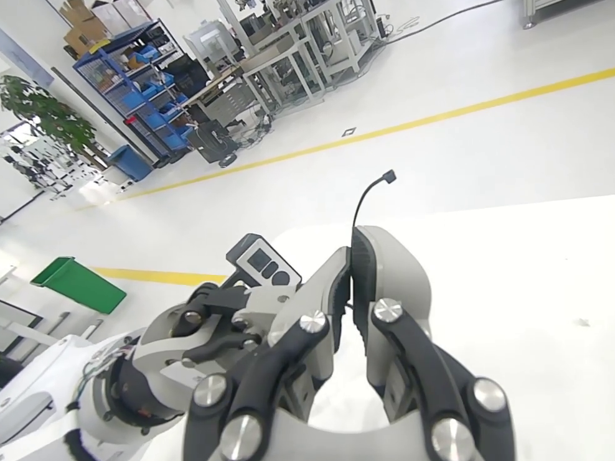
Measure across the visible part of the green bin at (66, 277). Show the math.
Actual span ~ 24.5 cm
Edges: (73, 299), (87, 268)
Span in pixels = sqrt((87 - 73)**2 + (299 - 268)**2) = 34 px
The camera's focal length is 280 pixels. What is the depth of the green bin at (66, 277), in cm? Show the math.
Distance = focal length * actual span / span in pixels = 280 * 24.5 / 34 = 201.8 cm
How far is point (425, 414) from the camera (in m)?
0.064
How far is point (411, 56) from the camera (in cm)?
316.8
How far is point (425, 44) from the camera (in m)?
3.220
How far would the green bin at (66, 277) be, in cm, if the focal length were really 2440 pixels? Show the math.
Distance = focal length * actual span / span in pixels = 2440 * 24.5 / 34 = 1758.2 cm
